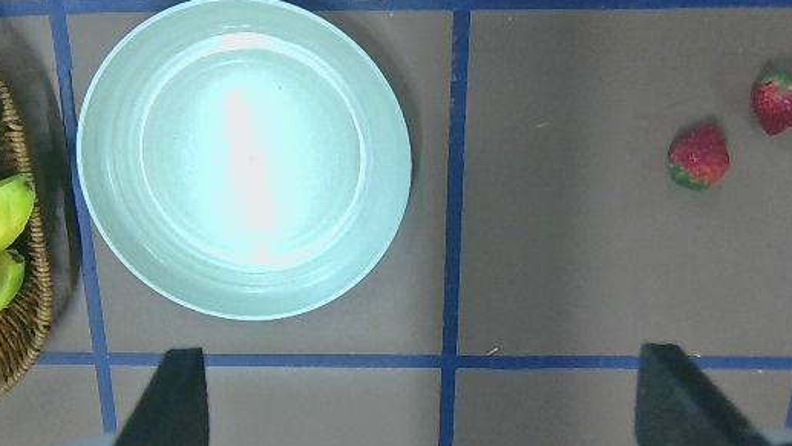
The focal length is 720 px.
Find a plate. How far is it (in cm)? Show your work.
Location: (245, 147)
Endpoints: (77, 157), (409, 157)
Size in pixels = 409 - 77 = 332 px
True size ≈ 19.5 cm
Distance from the camera = focal length * true size / size in pixels = 720 * 19.5 / 332 = 42.3 cm
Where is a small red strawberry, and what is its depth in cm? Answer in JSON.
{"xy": [783, 97], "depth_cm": 40.3}
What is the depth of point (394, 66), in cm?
42.6
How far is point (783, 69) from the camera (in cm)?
42.1
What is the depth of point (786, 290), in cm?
46.3
